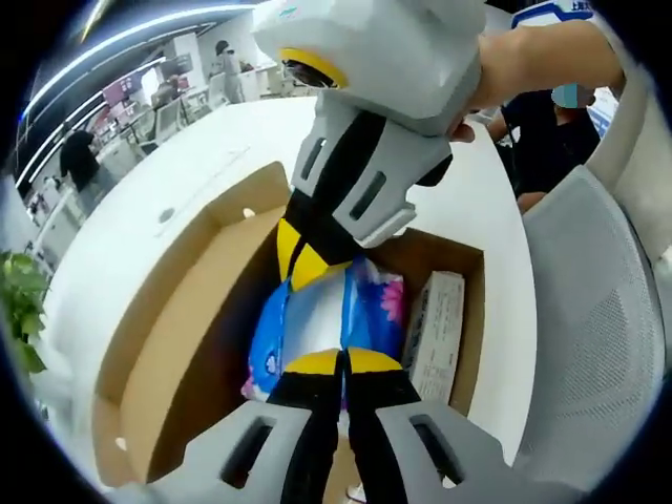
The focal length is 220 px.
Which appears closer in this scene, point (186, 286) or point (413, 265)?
point (413, 265)

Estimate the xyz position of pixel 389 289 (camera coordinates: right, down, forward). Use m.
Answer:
(0.033, 0.028, 0.160)

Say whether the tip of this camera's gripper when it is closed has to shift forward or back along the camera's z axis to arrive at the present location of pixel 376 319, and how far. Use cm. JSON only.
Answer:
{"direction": "forward", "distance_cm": 2.0}

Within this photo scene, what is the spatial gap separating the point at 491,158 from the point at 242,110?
0.879 metres

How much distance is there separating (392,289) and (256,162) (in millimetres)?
372

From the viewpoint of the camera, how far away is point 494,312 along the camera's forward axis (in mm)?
197

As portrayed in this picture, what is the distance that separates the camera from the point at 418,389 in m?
0.109

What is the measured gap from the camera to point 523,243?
0.253m

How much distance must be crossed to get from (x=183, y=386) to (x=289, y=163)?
0.379 meters

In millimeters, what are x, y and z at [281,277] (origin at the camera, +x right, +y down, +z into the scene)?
(-44, 19, 151)

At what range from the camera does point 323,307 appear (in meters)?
0.139

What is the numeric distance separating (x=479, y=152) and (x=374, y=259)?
446mm

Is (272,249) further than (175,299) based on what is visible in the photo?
No

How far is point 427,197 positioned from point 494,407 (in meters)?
0.288

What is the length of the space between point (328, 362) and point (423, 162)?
95 mm

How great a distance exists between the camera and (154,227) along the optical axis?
0.979 feet

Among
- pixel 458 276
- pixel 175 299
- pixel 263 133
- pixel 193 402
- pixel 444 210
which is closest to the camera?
pixel 193 402

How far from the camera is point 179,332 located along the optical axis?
0.128m

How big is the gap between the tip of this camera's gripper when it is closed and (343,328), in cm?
0.6

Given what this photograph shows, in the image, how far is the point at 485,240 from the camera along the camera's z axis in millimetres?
257

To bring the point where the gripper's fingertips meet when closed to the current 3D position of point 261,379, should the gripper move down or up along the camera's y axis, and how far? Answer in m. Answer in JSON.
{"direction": "down", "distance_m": 0.035}

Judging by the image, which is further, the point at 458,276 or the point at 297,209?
the point at 458,276

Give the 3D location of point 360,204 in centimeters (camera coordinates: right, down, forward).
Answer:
(0.8, -2.3, 10.7)

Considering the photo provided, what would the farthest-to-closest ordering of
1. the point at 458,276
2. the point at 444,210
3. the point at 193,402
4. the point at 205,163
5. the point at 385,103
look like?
the point at 205,163
the point at 444,210
the point at 458,276
the point at 193,402
the point at 385,103

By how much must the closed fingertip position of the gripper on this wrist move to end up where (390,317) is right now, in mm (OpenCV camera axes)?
(35, -3, 27)

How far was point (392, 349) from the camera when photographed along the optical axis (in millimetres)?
143

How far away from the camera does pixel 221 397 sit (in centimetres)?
11.9
